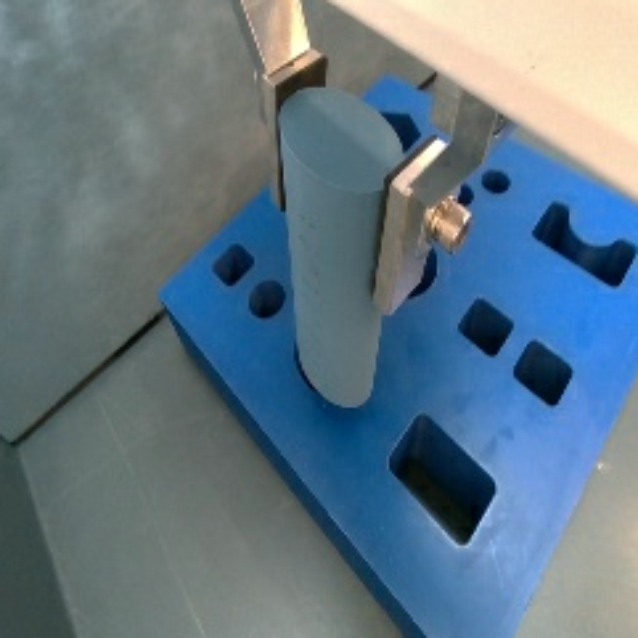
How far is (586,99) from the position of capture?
58 mm

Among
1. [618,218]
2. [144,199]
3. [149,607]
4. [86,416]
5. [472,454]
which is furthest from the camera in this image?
[144,199]

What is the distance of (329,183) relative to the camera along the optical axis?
0.110 m

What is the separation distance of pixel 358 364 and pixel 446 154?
0.077 metres

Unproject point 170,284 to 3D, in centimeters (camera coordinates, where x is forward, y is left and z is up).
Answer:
(26.2, 9.4, 1.6)

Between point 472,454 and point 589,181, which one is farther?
point 589,181

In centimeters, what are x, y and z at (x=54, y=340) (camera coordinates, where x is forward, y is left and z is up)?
(28.1, 18.2, -1.1)

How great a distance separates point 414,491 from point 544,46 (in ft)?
0.666

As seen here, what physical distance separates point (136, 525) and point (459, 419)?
0.190 m

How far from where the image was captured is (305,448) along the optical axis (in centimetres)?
20.3

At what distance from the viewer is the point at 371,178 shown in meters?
0.112

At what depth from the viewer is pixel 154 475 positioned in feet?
0.844

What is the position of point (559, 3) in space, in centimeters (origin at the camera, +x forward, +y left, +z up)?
(6.1, -3.5, 3.5)

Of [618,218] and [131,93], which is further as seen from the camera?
[131,93]

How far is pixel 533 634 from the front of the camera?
0.201m

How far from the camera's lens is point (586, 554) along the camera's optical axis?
0.701 ft

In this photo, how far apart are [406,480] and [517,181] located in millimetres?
162

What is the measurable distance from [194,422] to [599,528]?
0.239 meters

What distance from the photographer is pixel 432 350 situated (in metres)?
0.220

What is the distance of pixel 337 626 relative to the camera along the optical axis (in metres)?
0.210

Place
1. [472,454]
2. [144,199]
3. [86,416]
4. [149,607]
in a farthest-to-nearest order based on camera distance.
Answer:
1. [144,199]
2. [86,416]
3. [149,607]
4. [472,454]

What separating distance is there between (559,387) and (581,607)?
0.265 ft
